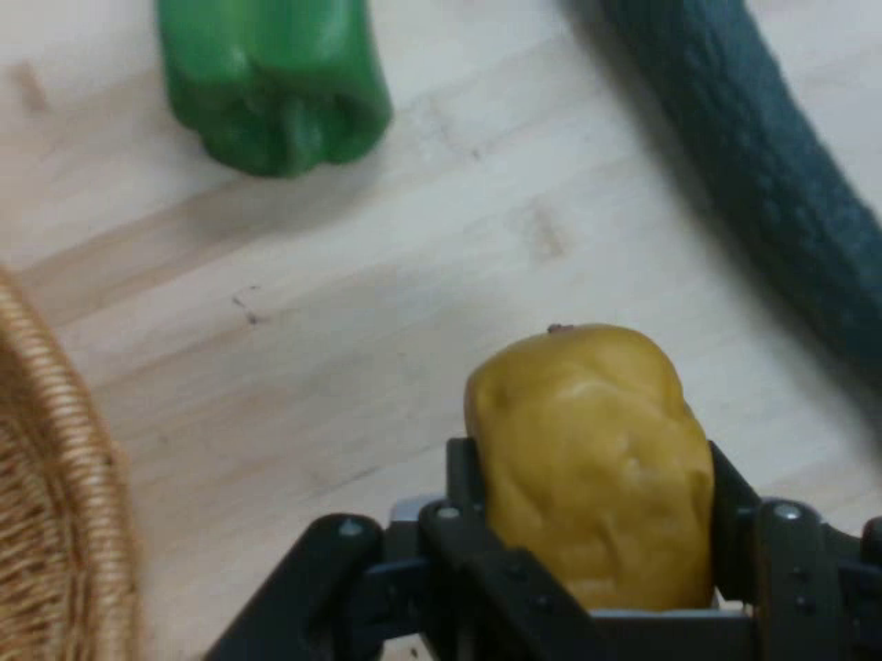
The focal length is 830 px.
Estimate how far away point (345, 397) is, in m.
0.274
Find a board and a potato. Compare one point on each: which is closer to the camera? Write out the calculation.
Board: pixel (414, 302), depth ≈ 27.7 cm
Potato: pixel (594, 463), depth ≈ 15.3 cm
Comparison: 15.3 < 27.7
Closer to the camera: potato
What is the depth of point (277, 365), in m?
0.276
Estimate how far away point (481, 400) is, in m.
0.171
